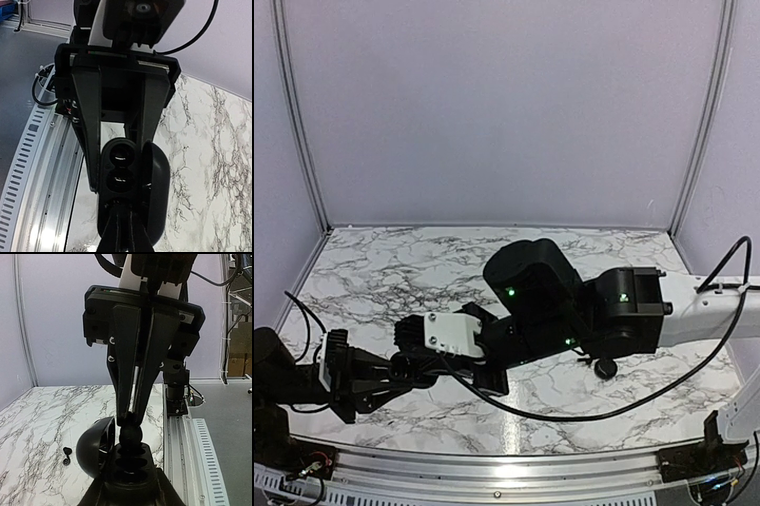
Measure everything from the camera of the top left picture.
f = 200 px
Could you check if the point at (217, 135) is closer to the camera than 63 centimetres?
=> yes
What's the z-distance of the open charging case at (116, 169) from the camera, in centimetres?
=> 11.2
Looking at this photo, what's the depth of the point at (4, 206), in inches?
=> 10.9
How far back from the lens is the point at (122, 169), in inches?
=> 4.4
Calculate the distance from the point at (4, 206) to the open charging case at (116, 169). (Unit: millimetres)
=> 284
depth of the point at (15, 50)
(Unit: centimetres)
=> 44.7
